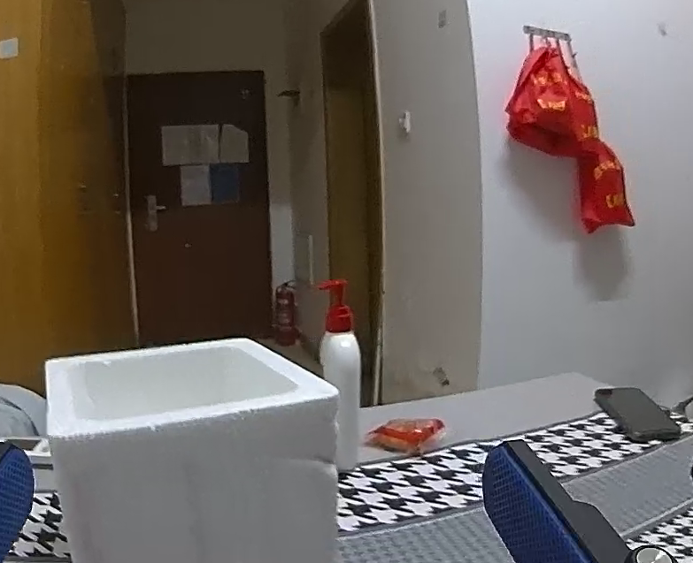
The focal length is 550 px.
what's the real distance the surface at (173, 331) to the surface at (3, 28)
2.966 meters
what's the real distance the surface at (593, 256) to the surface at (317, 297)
2.029 meters
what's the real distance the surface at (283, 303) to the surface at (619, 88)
2.843 meters
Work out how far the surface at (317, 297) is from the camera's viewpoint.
3.477 meters
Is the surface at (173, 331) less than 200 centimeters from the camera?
No
